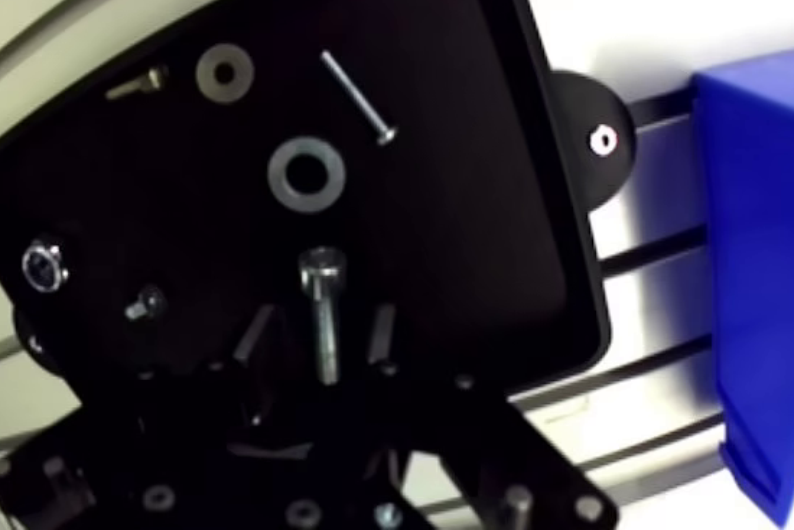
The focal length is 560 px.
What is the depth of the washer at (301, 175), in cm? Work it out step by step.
True size ≈ 2.3 cm
Edges: (267, 175), (344, 175)
Apparent size = 344 - 267 = 77 px
Distance = focal length · true size / apparent size = 560 · 2.3 / 77 = 16.7 cm
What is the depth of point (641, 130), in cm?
16.3
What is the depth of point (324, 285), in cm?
16.5
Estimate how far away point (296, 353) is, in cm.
19.3
